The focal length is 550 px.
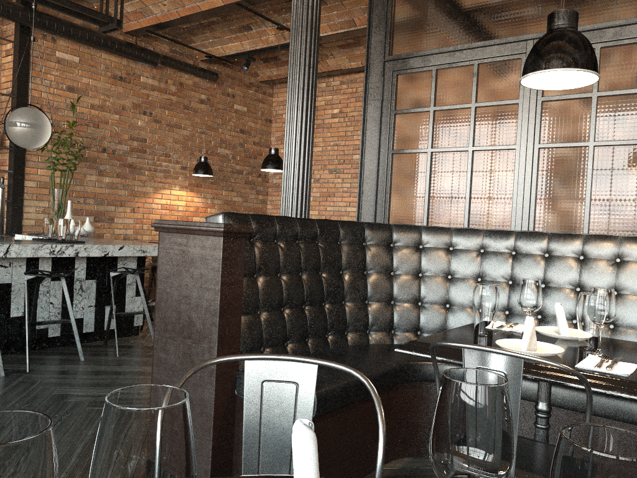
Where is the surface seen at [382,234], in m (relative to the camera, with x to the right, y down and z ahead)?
(0.39, -0.03, 3.35)

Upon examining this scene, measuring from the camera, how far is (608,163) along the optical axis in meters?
3.34

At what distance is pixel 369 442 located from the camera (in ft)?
8.57

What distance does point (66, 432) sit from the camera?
2920 mm

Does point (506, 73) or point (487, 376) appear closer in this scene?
point (487, 376)

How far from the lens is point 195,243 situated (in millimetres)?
2443

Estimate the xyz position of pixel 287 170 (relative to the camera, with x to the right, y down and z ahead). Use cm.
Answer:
(-21, -45, 368)

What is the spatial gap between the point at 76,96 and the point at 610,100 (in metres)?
5.71

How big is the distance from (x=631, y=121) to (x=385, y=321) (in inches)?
73.9

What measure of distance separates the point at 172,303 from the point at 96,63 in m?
5.28

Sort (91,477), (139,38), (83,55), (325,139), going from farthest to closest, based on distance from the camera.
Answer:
(325,139) → (139,38) → (83,55) → (91,477)

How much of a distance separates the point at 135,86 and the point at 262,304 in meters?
5.51

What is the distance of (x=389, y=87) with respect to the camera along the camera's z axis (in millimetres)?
4209

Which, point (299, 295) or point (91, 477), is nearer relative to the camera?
point (91, 477)

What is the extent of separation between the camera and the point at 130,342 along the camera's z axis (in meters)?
5.11

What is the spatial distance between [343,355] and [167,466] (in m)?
2.42

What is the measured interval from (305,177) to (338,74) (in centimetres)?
534

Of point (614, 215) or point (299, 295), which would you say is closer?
point (299, 295)

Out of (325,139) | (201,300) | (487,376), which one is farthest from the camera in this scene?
(325,139)

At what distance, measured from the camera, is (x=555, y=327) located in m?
2.45

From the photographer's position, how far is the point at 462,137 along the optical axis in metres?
3.88

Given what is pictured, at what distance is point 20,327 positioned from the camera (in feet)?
14.7

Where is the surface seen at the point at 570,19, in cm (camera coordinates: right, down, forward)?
(95, -83, 209)
